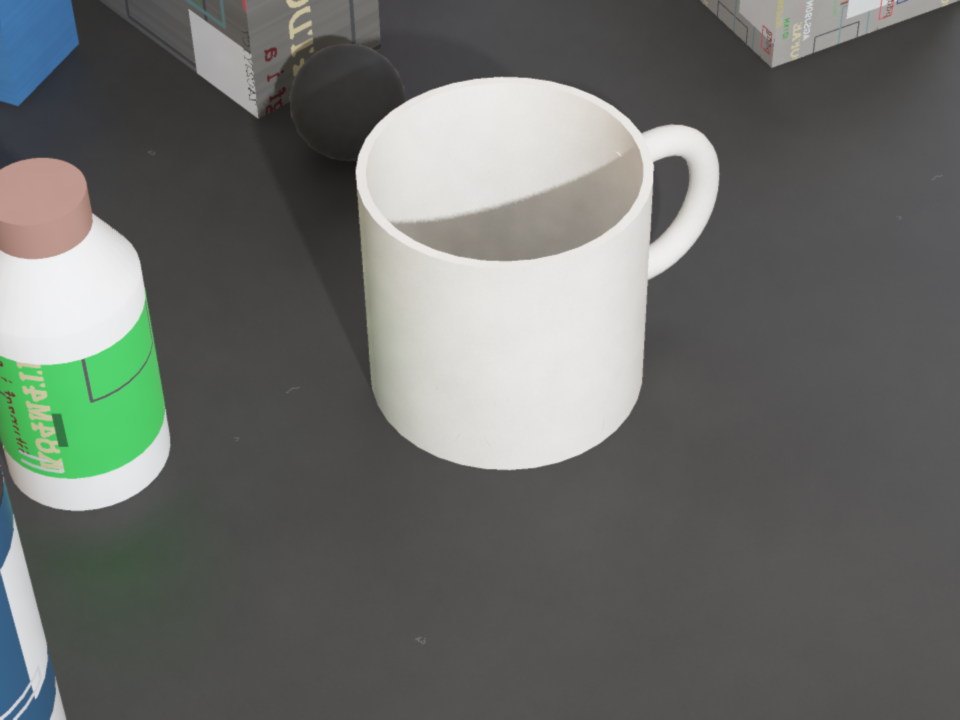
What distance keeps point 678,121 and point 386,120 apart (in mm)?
173

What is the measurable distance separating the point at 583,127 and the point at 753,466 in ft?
0.399

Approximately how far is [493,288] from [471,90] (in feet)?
0.285

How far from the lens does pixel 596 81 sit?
82.6cm

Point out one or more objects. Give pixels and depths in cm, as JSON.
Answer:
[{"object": "bottle", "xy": [73, 346], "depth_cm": 62.4}]

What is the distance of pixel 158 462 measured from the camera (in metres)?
0.681

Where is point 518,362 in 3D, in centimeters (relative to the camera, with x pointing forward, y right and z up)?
(64.9, 1.2, -0.1)

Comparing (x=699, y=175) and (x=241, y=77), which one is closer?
(x=699, y=175)

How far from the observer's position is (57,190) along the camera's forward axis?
0.615 meters

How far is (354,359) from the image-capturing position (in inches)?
28.33

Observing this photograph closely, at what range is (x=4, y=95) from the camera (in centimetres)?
81.8

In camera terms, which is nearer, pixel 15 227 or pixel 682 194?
pixel 15 227

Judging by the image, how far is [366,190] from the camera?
0.647 metres

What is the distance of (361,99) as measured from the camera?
764 millimetres

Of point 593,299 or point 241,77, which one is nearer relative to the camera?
point 593,299

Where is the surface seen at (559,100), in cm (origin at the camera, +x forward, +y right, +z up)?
(68.4, 2.6, 8.3)

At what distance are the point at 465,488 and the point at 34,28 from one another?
27.2 centimetres

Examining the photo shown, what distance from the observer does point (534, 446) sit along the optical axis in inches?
26.62
